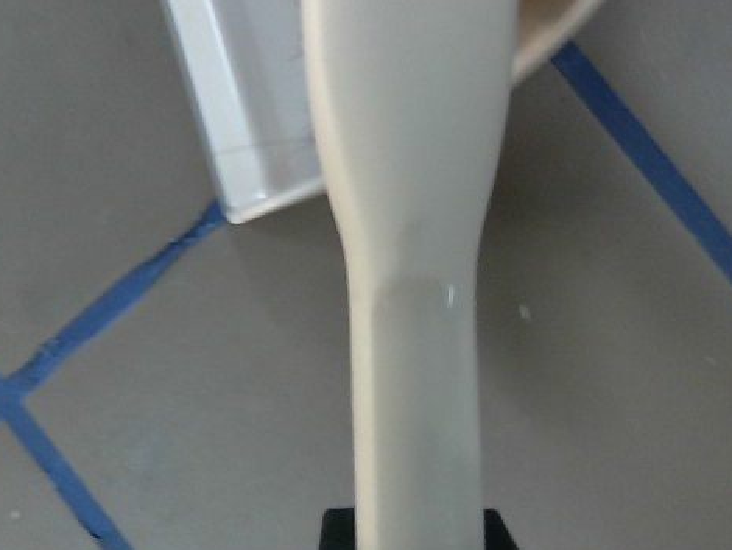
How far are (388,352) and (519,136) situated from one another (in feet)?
0.455

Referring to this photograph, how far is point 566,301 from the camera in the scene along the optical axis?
9.70 inches

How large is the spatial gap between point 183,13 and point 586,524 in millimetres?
225

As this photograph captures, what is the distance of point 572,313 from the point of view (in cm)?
24.6

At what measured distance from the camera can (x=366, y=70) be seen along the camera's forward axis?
0.128 metres

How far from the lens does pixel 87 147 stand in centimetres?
26.1

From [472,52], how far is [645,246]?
0.142 m

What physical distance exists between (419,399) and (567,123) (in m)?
0.148

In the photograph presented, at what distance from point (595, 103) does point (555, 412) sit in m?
0.105

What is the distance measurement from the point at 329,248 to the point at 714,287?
130 mm

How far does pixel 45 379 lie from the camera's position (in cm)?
26.4

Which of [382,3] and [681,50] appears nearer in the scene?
[382,3]

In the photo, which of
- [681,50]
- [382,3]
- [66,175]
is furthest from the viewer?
[66,175]

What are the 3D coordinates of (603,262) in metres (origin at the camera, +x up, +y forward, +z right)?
(0.004, 0.245, 0.080)

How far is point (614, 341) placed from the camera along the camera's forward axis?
0.804 feet

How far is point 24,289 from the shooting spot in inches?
10.42

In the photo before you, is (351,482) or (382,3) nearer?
(382,3)

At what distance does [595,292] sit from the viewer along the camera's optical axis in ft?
0.805

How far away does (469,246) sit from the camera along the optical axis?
5.36 inches

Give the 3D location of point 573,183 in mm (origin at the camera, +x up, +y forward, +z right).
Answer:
(31, 246, 70)

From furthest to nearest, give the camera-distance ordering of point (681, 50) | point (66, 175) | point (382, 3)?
point (66, 175), point (681, 50), point (382, 3)

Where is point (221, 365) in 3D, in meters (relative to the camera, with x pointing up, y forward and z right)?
(-0.032, 0.258, -0.052)
